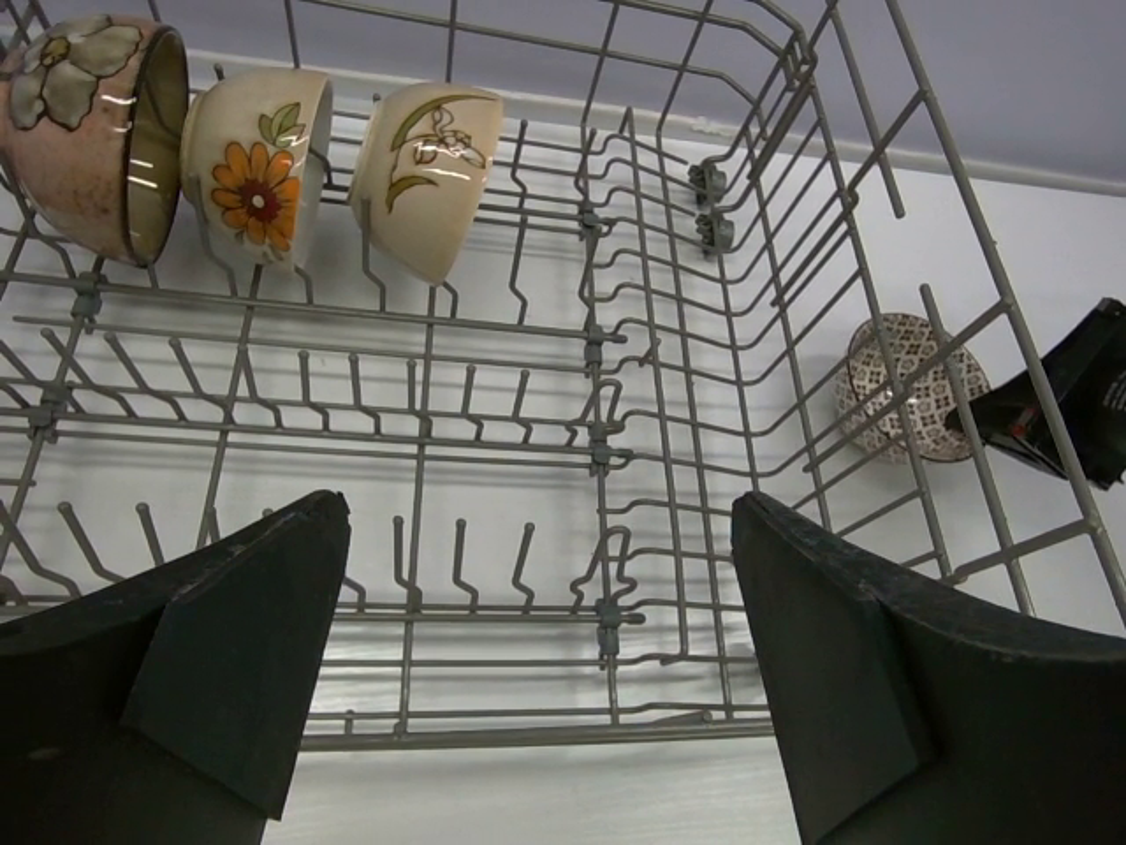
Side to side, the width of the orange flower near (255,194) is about 43 mm.
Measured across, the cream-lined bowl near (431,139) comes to 69 mm.
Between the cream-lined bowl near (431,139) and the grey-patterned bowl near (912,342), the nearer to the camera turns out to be the cream-lined bowl.
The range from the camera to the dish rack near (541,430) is 437 mm.
